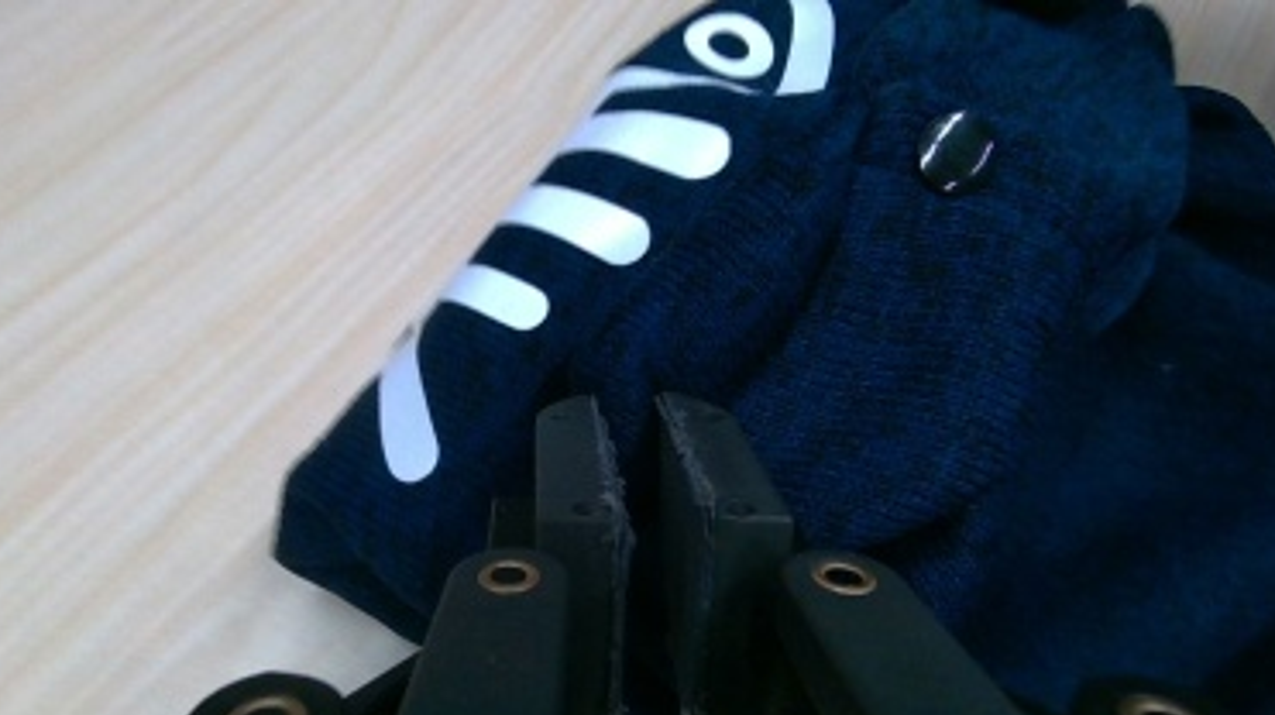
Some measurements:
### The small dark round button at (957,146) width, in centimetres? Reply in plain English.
The small dark round button at (957,146) has a width of 1.1 centimetres.

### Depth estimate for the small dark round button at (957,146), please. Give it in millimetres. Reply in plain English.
The distance between the lens and the small dark round button at (957,146) is 116 millimetres.

